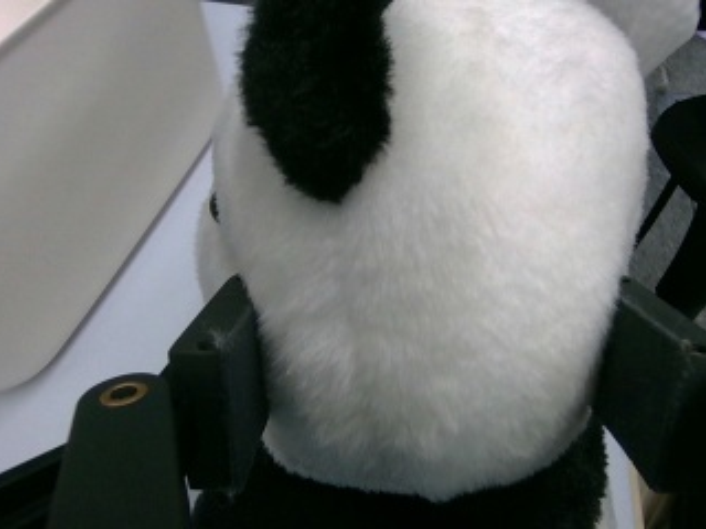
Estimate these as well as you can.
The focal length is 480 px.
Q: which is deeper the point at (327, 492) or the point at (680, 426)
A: The point at (327, 492)
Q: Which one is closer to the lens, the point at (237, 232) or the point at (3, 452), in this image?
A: The point at (237, 232)
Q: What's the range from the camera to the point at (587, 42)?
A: Roughly 7.7 cm
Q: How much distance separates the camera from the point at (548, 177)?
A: Roughly 7.3 cm
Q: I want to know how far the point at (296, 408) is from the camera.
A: Roughly 8.6 cm
